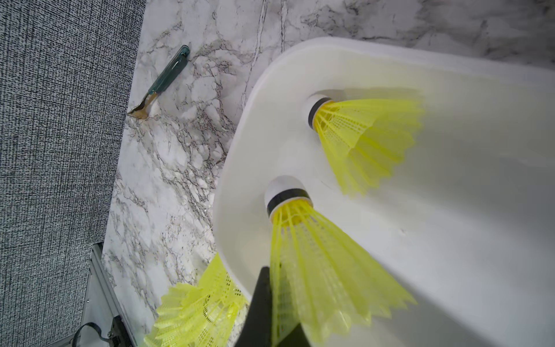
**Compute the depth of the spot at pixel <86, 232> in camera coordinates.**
Roughly 52.1cm.

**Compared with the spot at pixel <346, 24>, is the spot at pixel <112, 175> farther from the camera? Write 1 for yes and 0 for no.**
1

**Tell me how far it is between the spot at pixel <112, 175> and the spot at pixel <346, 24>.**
Roughly 61.9cm.

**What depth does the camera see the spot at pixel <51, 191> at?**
Roughly 44.3cm.

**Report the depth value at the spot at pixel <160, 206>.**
Roughly 33.7cm.

